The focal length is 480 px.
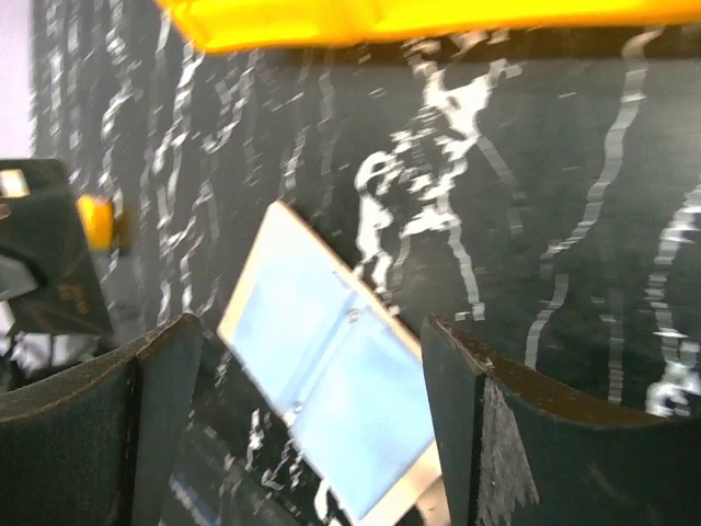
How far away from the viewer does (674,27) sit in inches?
5.77

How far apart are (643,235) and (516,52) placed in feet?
0.262

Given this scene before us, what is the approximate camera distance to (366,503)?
0.237m

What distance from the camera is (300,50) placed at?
25.4cm

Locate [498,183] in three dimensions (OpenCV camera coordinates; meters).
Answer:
(0.057, -0.031, 0.186)

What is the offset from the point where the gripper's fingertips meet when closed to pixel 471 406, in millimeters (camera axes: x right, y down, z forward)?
(38, 10, -51)

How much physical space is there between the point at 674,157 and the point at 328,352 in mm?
168

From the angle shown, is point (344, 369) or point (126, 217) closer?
point (344, 369)

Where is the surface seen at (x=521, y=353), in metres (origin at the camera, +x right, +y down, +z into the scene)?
(0.065, 0.035, 0.184)

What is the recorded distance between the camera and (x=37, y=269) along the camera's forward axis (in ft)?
0.661

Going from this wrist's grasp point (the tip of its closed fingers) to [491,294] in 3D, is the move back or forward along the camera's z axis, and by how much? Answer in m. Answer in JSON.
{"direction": "forward", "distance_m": 0.042}

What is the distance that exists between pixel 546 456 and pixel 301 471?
238mm

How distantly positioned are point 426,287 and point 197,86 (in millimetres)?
222

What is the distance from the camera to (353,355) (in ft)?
0.772

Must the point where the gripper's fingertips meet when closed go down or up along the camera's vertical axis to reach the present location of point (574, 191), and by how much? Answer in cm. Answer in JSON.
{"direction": "up", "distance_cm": 4.4}

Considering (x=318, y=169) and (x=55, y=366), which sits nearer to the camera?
(x=318, y=169)

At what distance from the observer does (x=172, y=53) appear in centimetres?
34.3

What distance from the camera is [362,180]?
23.1 centimetres

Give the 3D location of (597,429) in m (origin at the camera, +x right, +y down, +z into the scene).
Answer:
(0.027, 0.018, 0.053)

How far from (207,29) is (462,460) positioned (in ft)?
0.785

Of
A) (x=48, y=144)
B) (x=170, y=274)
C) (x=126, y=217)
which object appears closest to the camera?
(x=170, y=274)

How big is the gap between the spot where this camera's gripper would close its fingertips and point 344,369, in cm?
9.9

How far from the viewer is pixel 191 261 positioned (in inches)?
13.55

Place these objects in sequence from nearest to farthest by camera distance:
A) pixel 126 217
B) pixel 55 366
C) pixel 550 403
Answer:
pixel 550 403, pixel 126 217, pixel 55 366

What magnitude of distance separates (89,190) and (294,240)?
322mm

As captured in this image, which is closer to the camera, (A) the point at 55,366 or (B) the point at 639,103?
(B) the point at 639,103

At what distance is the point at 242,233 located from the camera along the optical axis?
29.9 cm
